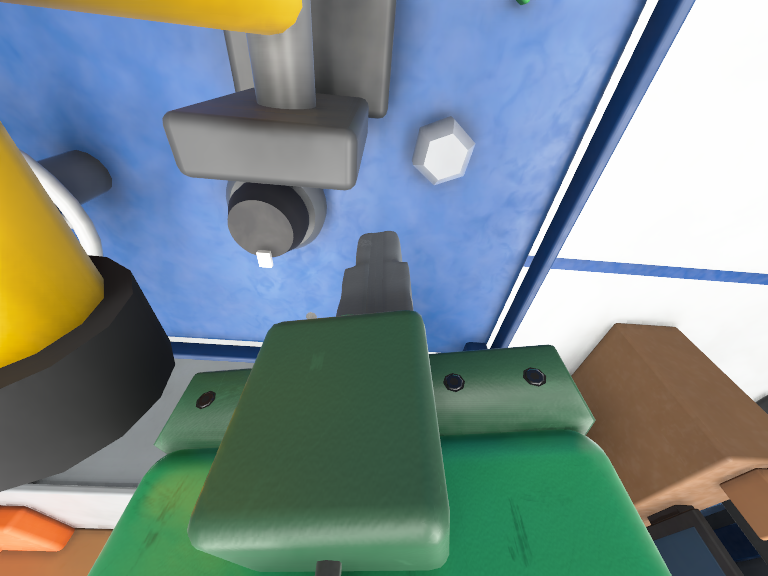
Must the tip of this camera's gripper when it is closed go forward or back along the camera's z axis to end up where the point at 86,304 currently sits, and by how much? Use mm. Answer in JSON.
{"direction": "back", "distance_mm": 89}

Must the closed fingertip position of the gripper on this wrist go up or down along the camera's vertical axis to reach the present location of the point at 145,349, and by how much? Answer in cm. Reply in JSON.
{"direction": "down", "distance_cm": 3.5}

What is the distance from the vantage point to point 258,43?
190mm

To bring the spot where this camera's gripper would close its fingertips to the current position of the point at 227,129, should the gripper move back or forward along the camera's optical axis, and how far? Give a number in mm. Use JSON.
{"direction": "forward", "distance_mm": 20}

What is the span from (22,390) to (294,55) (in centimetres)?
22.4

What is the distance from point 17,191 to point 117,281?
0.097ft

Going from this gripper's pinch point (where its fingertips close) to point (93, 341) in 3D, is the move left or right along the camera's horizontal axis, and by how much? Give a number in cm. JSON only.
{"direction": "left", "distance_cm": 6.3}

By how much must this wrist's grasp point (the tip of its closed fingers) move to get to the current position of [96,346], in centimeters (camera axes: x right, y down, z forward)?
(-6.3, 3.1, -9.2)

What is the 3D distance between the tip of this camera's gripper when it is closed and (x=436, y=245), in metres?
0.314

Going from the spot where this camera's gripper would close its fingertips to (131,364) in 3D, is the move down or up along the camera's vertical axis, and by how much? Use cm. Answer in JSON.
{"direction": "down", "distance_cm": 3.7}

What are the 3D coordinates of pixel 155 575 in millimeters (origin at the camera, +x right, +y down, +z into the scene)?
(-37, 47, 47)

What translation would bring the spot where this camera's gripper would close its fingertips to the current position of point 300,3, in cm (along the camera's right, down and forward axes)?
(-5.1, -15.9, 2.5)

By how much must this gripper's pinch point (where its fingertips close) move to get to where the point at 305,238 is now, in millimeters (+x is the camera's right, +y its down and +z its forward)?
(-109, -52, 254)

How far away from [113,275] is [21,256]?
27 millimetres

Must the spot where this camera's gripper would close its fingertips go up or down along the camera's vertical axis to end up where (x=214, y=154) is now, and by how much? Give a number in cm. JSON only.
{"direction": "up", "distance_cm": 6.7}

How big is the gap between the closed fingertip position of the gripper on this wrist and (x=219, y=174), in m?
0.127

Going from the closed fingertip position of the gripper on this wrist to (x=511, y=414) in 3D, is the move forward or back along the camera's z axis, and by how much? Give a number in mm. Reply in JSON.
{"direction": "back", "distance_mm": 97}

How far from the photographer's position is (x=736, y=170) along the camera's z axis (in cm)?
122.0

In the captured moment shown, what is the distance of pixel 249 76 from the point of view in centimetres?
29.0

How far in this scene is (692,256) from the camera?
1487 millimetres
